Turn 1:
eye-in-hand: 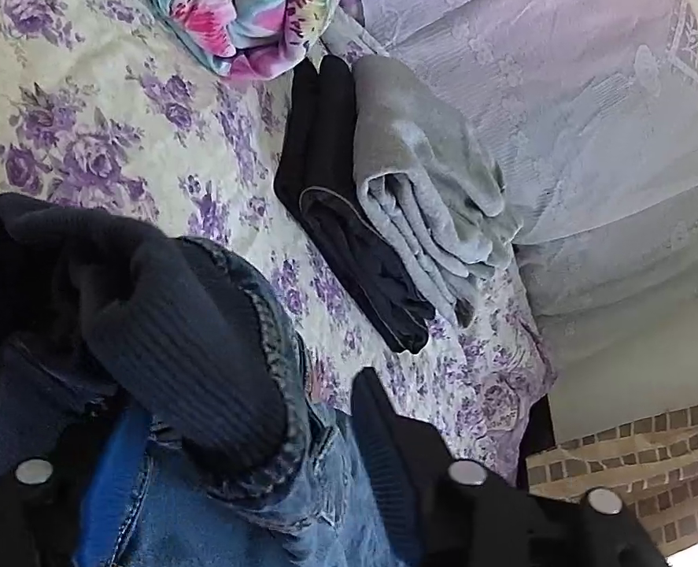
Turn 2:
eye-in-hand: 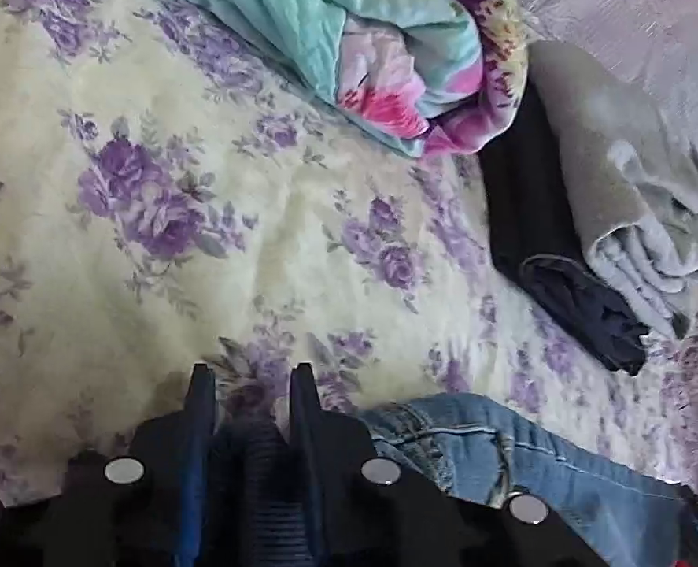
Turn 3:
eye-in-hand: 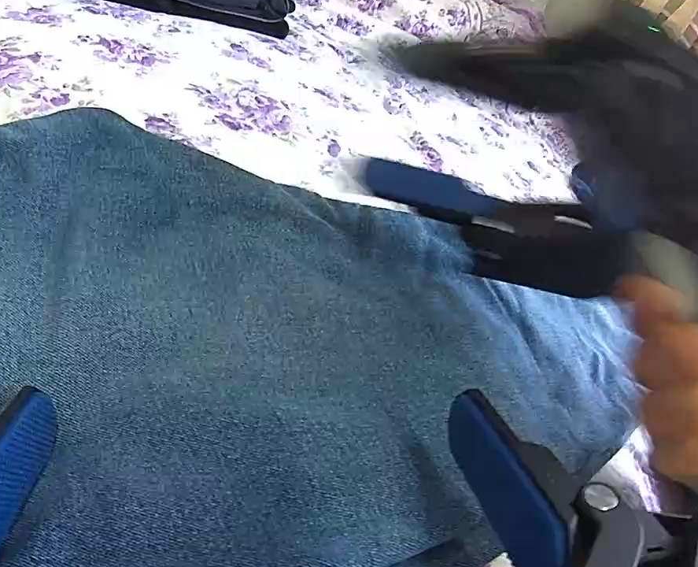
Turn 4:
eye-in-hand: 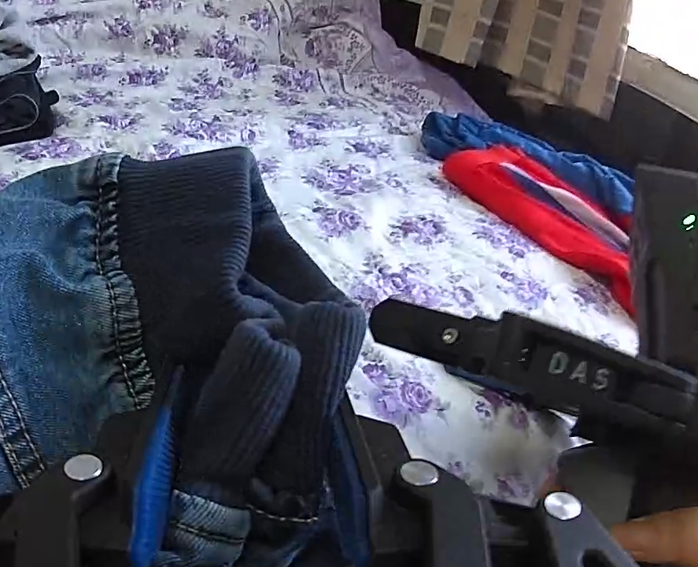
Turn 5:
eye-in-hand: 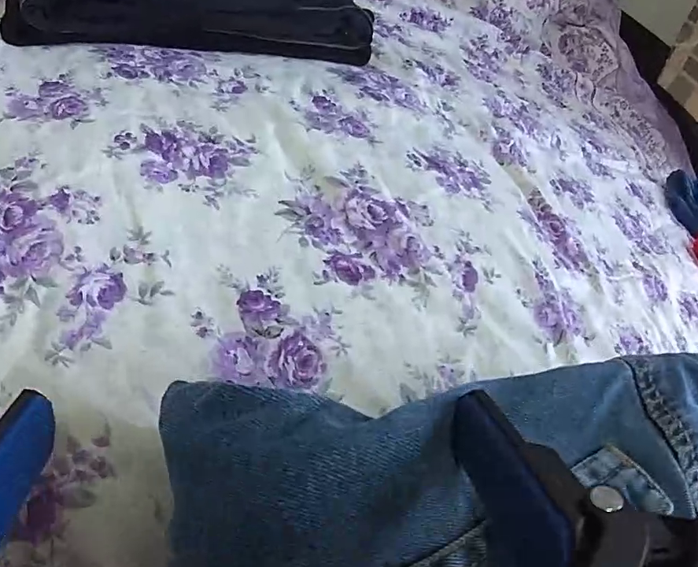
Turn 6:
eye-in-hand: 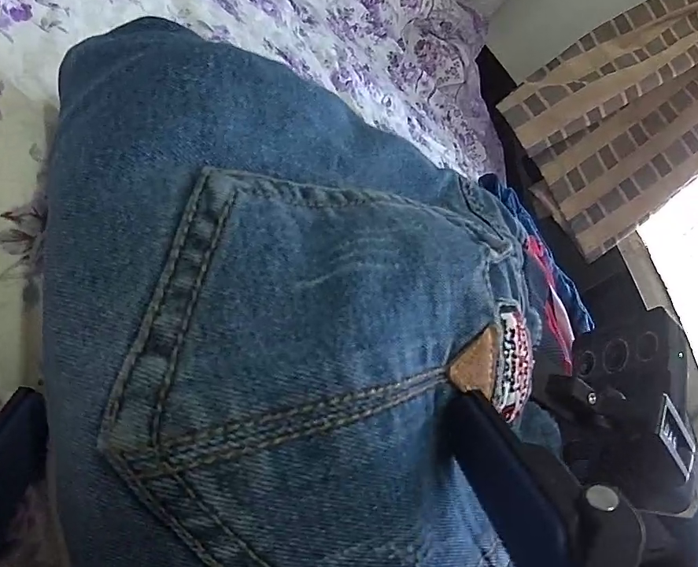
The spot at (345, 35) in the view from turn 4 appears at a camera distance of 772 mm.
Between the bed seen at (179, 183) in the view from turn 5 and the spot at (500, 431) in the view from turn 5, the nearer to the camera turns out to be the spot at (500, 431) in the view from turn 5.
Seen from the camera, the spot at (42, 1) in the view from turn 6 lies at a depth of 145 mm.
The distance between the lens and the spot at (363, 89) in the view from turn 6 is 470 mm.
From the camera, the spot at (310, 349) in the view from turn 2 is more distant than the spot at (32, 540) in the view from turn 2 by 101 mm.
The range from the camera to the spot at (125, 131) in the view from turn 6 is 90 mm.
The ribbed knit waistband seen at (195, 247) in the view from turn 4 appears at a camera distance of 122 mm.
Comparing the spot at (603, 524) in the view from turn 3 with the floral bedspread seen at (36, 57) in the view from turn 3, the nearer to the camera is the spot at (603, 524) in the view from turn 3.
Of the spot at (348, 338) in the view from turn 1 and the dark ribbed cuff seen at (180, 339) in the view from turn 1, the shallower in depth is the dark ribbed cuff seen at (180, 339) in the view from turn 1.
